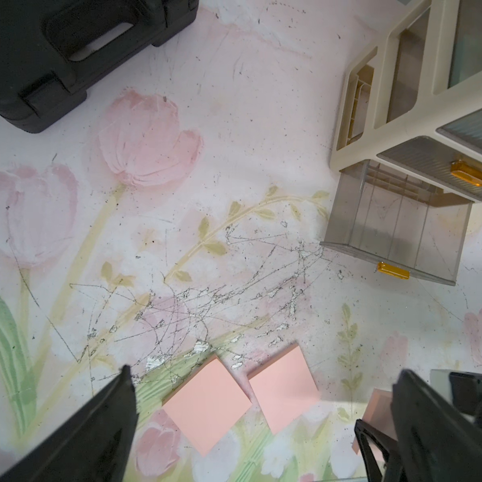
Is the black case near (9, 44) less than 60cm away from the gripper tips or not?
Yes.
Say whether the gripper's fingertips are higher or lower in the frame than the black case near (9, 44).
Lower.
